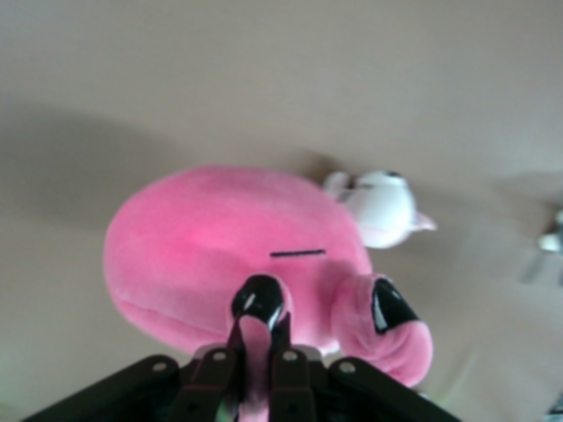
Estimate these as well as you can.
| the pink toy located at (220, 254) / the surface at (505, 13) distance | 669 mm |
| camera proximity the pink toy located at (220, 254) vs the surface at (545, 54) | the pink toy located at (220, 254) |
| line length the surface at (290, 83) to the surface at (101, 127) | 273 mm |
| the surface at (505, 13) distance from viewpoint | 568 mm |
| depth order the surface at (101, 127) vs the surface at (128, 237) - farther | the surface at (101, 127) |
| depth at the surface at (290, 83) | 508 mm |
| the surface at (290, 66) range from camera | 500 mm |
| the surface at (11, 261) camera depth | 488 mm |
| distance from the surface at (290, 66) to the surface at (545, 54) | 493 mm |
